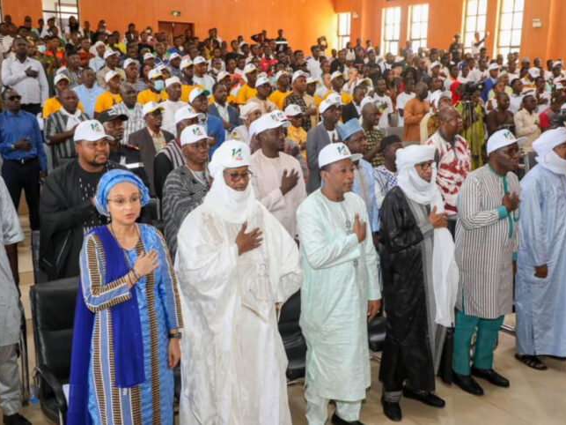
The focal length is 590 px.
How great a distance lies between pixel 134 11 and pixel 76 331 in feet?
74.1

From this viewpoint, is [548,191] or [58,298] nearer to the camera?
[58,298]

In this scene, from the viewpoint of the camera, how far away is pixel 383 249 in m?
4.15

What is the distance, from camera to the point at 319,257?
11.9 feet

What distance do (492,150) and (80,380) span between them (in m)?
3.29

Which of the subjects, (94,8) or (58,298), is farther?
(94,8)

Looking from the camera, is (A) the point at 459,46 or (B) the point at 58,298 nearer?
(B) the point at 58,298

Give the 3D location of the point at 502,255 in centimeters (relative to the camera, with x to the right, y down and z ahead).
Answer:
(165, 32, 445)

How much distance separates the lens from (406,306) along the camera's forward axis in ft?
13.3

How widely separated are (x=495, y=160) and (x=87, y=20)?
2031 centimetres

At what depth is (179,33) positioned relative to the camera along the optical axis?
24.8m

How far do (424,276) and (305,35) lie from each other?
25798 mm

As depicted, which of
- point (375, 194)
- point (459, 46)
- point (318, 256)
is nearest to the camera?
point (318, 256)

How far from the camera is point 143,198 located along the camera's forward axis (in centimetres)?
309

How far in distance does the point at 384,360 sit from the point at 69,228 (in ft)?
7.63

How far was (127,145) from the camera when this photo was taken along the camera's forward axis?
5.71m

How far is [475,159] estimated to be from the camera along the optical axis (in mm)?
8434

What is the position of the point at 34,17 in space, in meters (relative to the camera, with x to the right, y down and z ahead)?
(-8.42, -6.61, 20.20)

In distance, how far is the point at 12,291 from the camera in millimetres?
3904

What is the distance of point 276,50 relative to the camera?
2041 cm

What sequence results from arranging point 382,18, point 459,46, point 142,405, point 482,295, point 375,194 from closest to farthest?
point 142,405
point 482,295
point 375,194
point 459,46
point 382,18

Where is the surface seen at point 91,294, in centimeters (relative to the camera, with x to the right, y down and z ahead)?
(-91, 39, 284)

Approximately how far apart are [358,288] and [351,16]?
26.6 m
